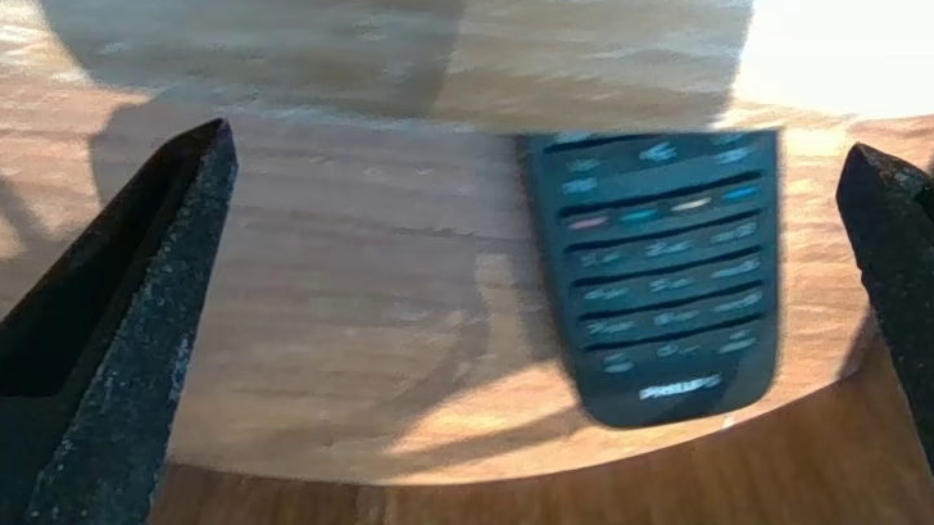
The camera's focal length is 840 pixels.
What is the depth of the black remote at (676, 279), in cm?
17.2
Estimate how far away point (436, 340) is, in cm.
19.9
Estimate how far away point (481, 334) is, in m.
0.198
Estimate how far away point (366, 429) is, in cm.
21.0
